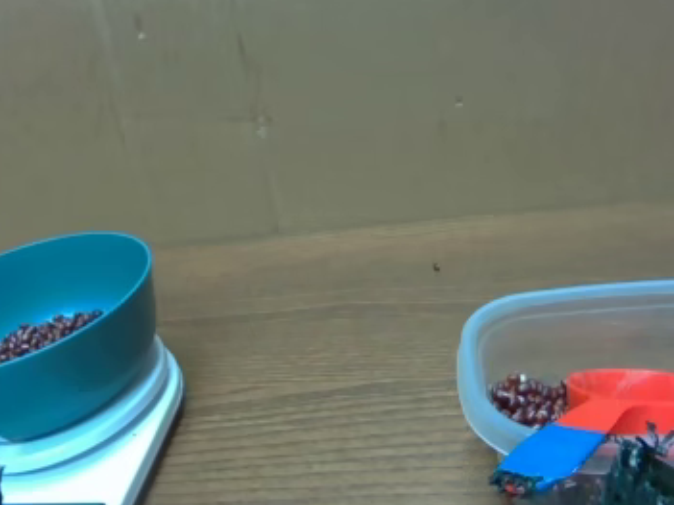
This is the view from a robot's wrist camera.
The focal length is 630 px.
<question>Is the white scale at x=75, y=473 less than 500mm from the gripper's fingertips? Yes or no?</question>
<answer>yes</answer>
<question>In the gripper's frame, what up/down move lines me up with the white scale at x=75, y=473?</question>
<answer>The up/down move of the end effector in its own frame that lines it up with the white scale at x=75, y=473 is 18.5cm down.</answer>
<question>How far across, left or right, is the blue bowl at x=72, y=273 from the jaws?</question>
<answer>Roughly 17.3cm left for the blue bowl at x=72, y=273.</answer>
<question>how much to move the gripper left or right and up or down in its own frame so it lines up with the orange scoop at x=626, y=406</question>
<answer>It's 13.1cm right and 9.2cm down in the gripper's frame.</answer>
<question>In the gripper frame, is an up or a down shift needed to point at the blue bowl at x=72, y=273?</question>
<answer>In the gripper's own frame, the vertical direction toward the blue bowl at x=72, y=273 is down.</answer>
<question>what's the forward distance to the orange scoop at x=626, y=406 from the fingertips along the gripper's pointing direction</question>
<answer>Something like 13.3cm.</answer>
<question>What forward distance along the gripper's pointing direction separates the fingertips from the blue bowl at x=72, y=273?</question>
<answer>About 33.5cm, forward only.</answer>
